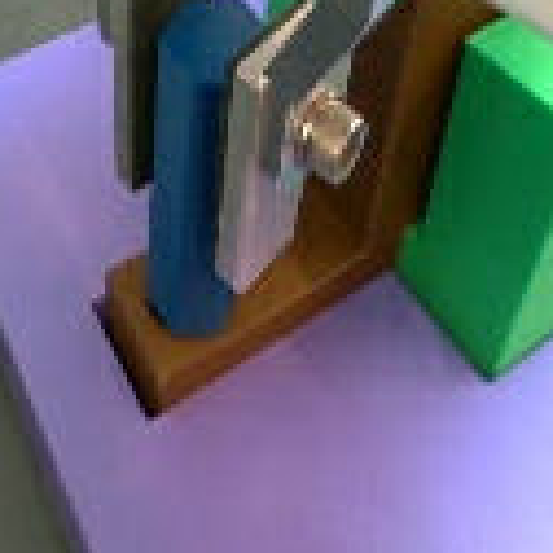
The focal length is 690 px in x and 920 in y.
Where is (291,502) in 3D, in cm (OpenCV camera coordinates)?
(0.3, 3.7, 15.2)

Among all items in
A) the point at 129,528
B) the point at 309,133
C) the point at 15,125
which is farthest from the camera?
the point at 15,125

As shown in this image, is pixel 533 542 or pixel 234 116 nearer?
pixel 234 116

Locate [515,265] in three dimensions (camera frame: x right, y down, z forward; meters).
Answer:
(0.051, -0.001, 0.159)

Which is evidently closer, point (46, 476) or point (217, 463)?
point (217, 463)

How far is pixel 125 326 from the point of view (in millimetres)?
167

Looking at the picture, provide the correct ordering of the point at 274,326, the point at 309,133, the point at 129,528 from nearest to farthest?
the point at 309,133 < the point at 129,528 < the point at 274,326

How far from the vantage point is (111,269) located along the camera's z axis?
17.4cm

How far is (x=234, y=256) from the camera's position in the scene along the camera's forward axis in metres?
0.137

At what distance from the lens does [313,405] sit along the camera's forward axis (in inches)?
6.58

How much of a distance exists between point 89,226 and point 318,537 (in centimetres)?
9.5

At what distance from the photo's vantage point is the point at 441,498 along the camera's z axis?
156mm

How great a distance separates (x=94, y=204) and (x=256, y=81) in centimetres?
9.9

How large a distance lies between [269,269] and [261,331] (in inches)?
0.51

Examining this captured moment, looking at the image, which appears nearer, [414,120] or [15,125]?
[414,120]

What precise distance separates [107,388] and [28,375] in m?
0.021

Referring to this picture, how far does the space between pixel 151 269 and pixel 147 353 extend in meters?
0.015

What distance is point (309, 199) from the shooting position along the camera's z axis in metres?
0.188

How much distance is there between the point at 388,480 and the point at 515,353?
4.1cm

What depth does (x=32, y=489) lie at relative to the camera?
207 mm

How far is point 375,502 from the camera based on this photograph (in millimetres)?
154

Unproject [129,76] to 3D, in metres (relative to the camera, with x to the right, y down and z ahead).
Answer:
(-0.029, -0.030, 0.135)

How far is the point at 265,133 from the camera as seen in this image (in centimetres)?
11.9
